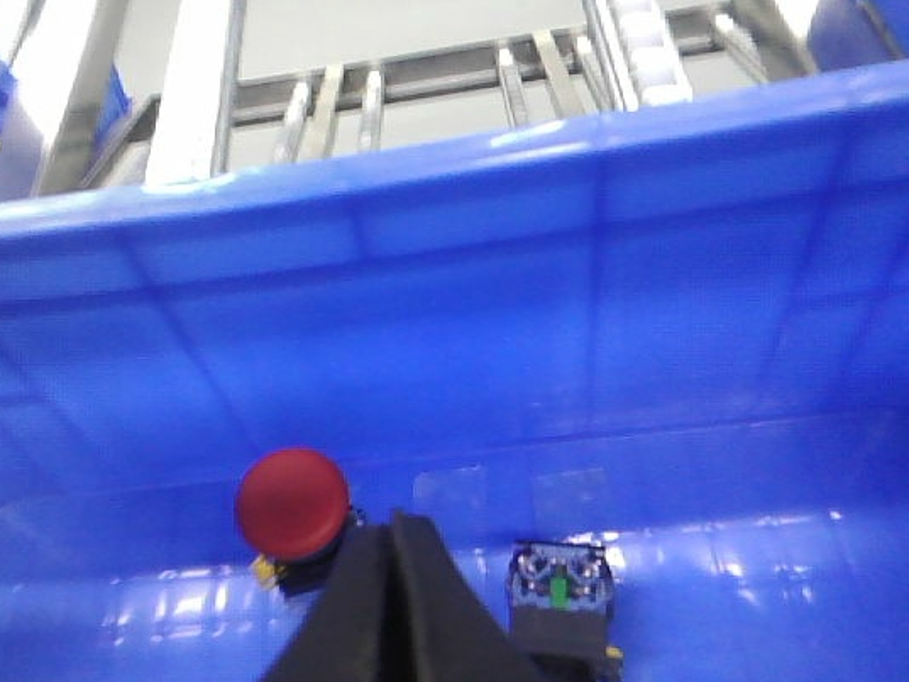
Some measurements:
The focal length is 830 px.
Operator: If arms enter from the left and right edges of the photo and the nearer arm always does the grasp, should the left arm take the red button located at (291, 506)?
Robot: Yes
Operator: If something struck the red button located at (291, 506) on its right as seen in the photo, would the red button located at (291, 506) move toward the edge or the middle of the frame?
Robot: The edge
